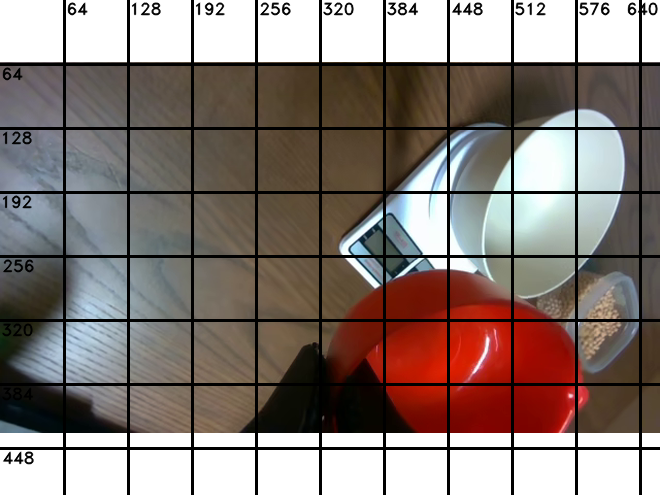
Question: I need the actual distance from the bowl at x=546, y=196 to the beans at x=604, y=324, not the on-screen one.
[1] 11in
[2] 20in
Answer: [1] 11in

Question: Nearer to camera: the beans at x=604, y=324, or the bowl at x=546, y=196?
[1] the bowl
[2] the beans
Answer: [1] the bowl

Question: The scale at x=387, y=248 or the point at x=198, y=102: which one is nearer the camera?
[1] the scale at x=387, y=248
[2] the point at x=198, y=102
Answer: [2] the point at x=198, y=102

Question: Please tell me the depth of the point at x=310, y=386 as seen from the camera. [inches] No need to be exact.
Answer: 3in

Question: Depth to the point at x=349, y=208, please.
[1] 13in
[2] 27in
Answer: [1] 13in

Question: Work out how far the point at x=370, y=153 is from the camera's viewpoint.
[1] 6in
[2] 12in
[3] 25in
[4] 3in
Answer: [2] 12in

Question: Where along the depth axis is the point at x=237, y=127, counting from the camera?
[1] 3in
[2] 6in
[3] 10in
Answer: [3] 10in

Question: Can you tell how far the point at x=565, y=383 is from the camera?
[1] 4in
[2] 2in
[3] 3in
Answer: [1] 4in

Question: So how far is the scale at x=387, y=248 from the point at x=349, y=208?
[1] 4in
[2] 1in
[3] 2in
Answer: [3] 2in

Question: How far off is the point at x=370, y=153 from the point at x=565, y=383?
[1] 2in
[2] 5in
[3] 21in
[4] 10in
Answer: [4] 10in

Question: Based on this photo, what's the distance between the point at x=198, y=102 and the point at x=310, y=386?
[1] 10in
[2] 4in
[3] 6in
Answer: [1] 10in

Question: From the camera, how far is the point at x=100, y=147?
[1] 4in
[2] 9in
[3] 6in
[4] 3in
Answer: [2] 9in

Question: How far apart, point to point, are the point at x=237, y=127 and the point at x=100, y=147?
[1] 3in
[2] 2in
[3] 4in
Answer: [3] 4in

